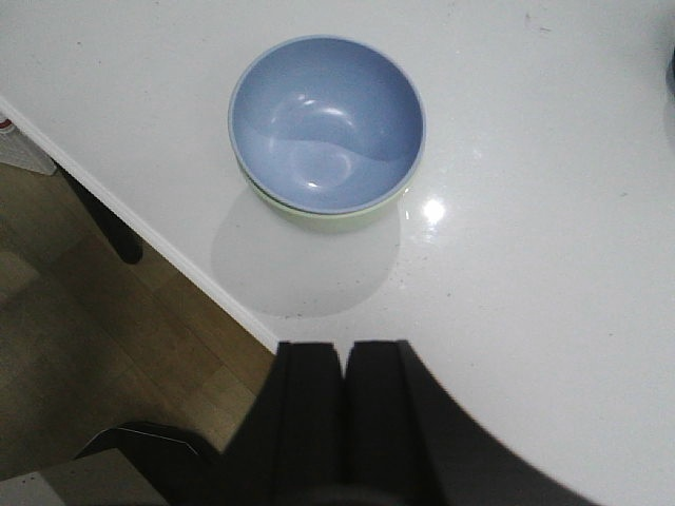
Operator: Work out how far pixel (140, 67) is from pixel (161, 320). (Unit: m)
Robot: 0.817 m
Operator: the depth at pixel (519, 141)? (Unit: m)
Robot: 0.436 m
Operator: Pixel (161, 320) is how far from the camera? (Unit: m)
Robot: 1.191 m
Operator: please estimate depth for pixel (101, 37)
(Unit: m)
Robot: 0.501 m
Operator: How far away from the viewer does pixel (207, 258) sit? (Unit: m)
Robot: 0.387 m
